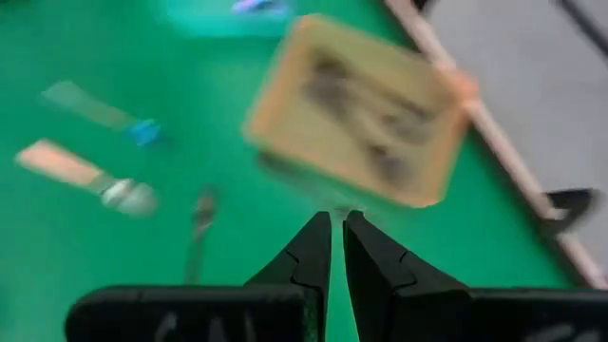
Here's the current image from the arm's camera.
### quick check: the spot at column 522, row 296 or the spot at column 5, row 133 closer to cam? Reply in plain English.
The spot at column 522, row 296 is nearer the lens.

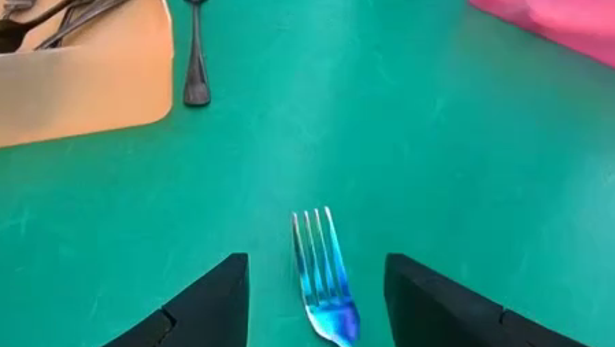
### quick check: the spot at column 377, row 216 or the spot at column 604, row 177 closer to cam? Reply in plain English.
The spot at column 377, row 216 is nearer the lens.

